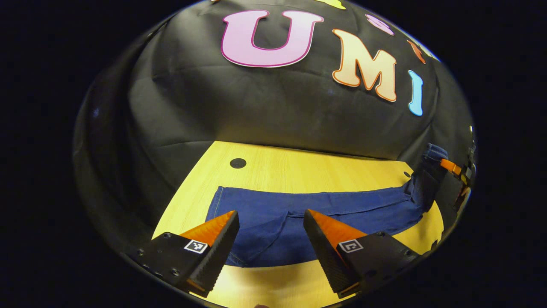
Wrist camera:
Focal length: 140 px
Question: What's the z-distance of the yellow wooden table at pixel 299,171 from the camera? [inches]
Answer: 17.5 in

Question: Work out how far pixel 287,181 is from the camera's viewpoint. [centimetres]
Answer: 39.9 cm

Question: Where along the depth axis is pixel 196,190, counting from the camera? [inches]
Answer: 12.3 in

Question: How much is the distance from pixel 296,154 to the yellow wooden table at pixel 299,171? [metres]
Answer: 0.103 m

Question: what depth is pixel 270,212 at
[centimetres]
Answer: 28.9 cm

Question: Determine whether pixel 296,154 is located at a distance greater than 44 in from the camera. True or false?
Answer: false

